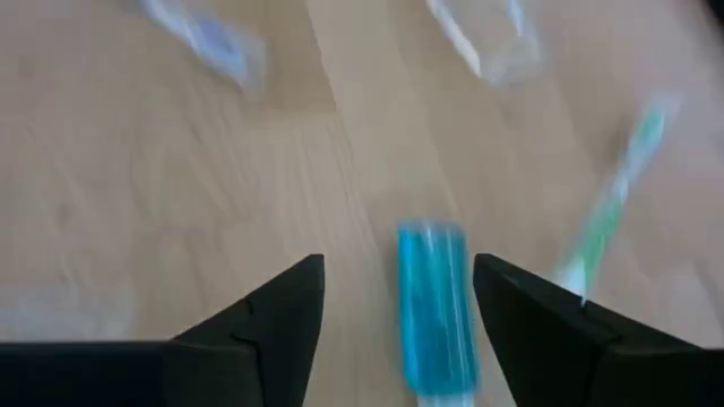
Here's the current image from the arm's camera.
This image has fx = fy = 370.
The small blue tube at pixel column 436, row 305 and the surface at column 623, row 138 are 16.4 cm apart.
Of the surface at column 250, row 162 and the surface at column 535, row 383, the one sitting further away is the surface at column 250, row 162.
The scene depth at the surface at column 623, row 138 is 21.9 cm.
